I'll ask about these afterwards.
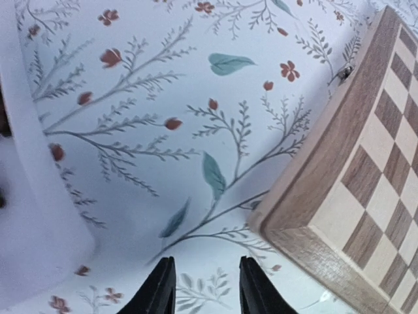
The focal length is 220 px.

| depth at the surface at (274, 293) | 63 mm |
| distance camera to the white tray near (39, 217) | 114 mm |
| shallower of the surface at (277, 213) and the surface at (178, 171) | The surface at (277, 213) |
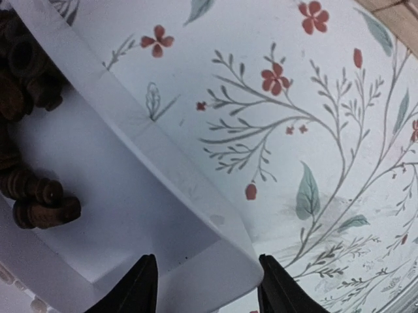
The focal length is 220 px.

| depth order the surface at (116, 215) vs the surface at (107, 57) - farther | The surface at (116, 215) |
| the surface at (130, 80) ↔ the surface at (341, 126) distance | 96 mm |
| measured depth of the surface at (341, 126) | 92 mm |
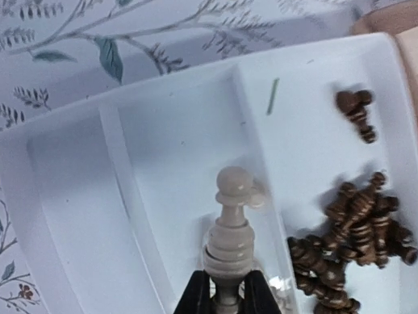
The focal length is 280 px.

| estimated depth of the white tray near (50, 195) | 176 mm |
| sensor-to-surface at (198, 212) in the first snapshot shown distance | 127 mm |
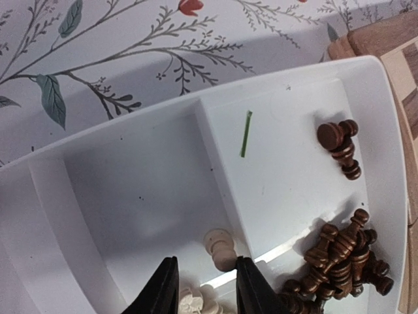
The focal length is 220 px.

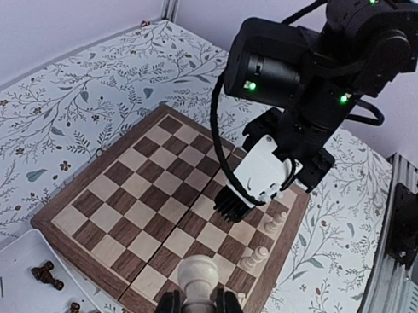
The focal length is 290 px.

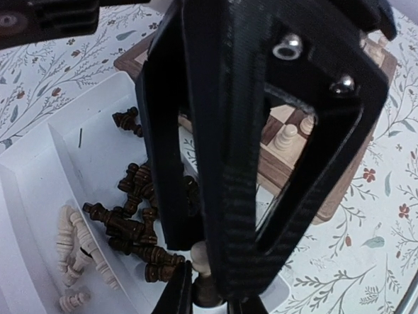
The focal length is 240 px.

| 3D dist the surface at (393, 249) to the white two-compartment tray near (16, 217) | 391 mm |
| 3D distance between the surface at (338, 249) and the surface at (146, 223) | 179 mm |
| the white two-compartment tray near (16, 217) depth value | 188 mm |
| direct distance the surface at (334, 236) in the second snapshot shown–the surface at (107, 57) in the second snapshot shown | 147 mm |
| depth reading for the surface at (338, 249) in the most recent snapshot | 196 mm |
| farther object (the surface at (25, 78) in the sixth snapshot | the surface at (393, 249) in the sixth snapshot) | The surface at (25, 78) in the sixth snapshot |
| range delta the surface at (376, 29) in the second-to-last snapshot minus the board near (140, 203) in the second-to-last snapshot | -181 mm |
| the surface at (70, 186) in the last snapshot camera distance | 196 mm |
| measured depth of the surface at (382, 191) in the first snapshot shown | 119 mm |
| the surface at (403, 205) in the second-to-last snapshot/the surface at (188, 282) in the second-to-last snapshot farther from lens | The surface at (403, 205) in the second-to-last snapshot |
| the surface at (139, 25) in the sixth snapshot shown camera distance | 324 mm |
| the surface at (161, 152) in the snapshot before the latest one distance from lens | 416 mm |
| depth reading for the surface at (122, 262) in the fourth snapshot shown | 112 mm |
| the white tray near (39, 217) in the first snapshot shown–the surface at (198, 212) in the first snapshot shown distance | 106 mm |
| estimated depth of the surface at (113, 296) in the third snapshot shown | 179 mm |
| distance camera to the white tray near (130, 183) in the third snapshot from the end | 111 mm |
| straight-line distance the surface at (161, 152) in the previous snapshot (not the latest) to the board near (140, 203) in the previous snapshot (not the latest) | 91 mm |
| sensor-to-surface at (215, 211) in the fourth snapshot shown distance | 117 mm |
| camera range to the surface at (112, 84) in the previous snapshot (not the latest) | 516 mm |
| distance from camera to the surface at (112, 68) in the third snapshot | 174 mm |
